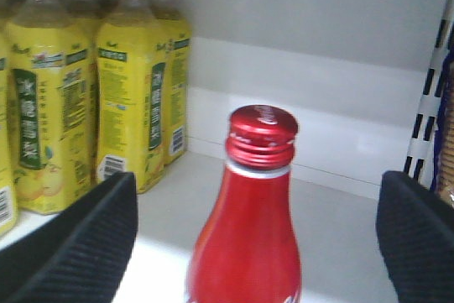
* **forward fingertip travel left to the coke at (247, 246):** 3.6 centimeters
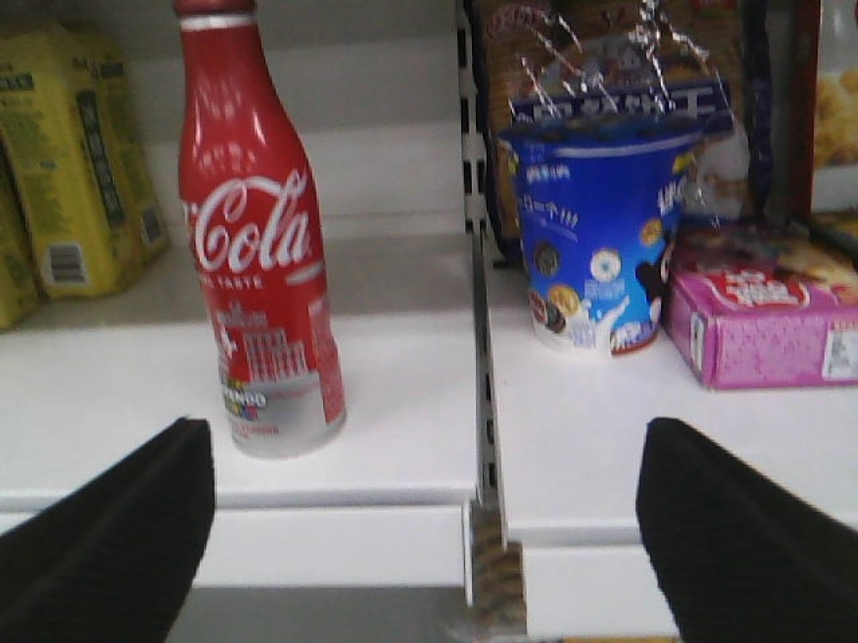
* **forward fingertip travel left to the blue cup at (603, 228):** 19.8 centimeters
